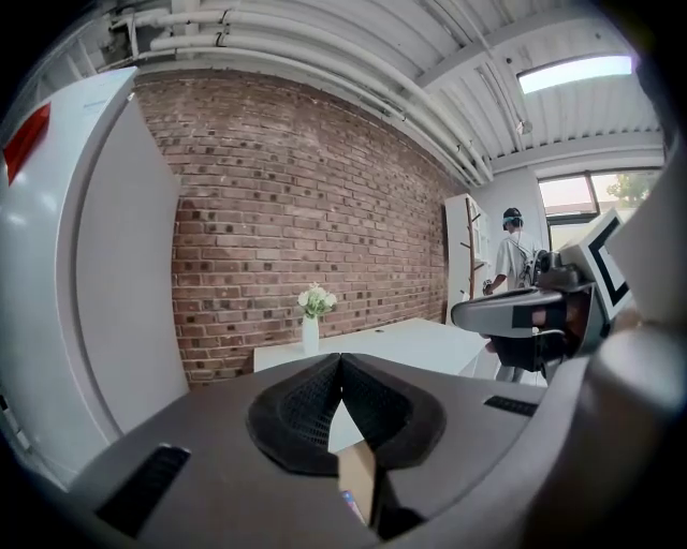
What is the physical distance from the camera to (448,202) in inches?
59.45

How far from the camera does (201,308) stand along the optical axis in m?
0.592

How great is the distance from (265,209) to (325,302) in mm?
545

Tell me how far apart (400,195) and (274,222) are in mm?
1028

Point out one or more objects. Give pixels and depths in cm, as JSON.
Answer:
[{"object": "brick wall", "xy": [280, 216], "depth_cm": 77.0}]

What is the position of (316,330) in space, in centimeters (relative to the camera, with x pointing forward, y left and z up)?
(69.7, 12.0, -24.9)

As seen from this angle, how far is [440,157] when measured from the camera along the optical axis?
1637 millimetres

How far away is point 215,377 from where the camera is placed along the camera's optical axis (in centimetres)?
60.3

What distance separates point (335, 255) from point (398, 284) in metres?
0.581

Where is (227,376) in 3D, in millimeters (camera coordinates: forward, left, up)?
(633, 581, -513)

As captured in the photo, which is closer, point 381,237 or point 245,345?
point 245,345

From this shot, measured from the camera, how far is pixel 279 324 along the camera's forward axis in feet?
2.549

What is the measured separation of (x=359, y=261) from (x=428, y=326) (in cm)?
69.5

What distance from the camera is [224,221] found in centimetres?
63.8

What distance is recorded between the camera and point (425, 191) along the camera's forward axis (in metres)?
1.432

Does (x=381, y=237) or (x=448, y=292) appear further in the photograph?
(x=448, y=292)

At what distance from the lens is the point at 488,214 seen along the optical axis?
204.4 cm

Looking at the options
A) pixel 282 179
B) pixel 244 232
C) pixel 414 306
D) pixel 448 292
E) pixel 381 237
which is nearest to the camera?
pixel 244 232
